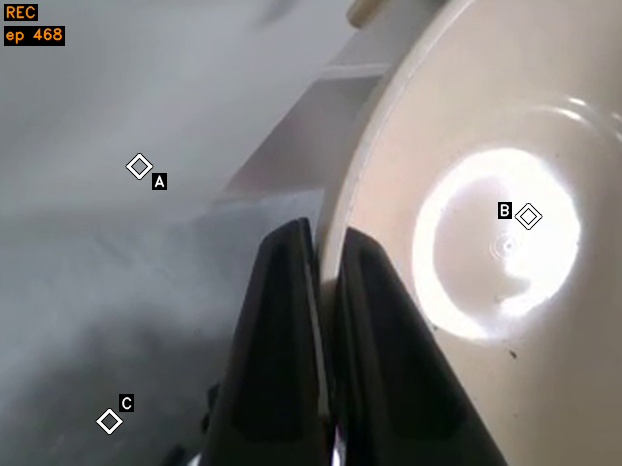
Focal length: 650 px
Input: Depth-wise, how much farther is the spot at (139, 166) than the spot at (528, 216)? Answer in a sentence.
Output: The spot at (139, 166) is farther by 31.0 cm.
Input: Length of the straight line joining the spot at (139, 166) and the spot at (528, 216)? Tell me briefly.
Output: About 36.5 cm apart.
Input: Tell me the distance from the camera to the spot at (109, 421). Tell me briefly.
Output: Close to 71.0 cm.
